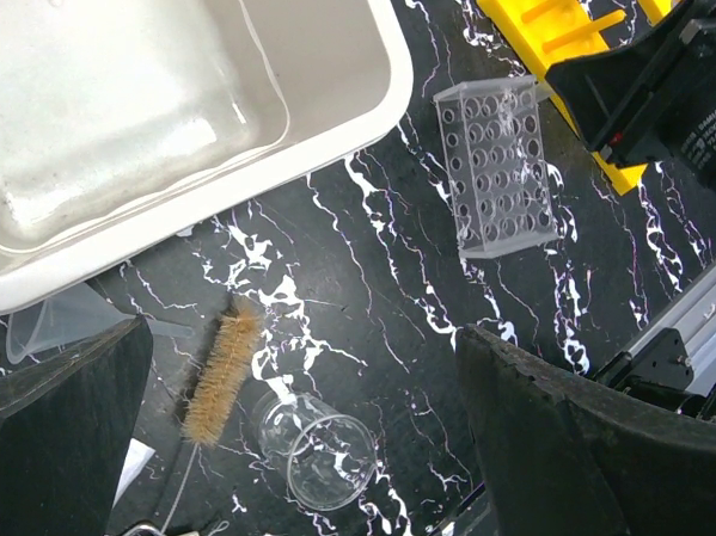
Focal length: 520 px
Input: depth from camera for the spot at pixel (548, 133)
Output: 0.478 m
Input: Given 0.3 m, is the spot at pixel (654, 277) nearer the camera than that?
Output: no
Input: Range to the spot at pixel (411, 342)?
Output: 0.414 m
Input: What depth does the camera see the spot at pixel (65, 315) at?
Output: 0.289 m
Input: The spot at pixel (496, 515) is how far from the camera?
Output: 0.123 m
